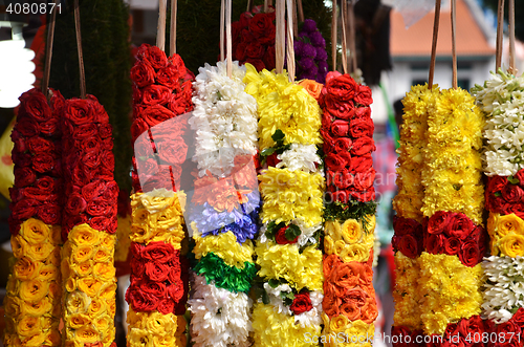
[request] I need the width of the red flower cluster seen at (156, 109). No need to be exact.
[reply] 8 cm.
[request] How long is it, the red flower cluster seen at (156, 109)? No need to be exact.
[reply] 19 cm.
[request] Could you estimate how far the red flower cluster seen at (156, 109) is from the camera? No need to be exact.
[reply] 91 cm.
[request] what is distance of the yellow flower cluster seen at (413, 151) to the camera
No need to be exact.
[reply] 100 cm.
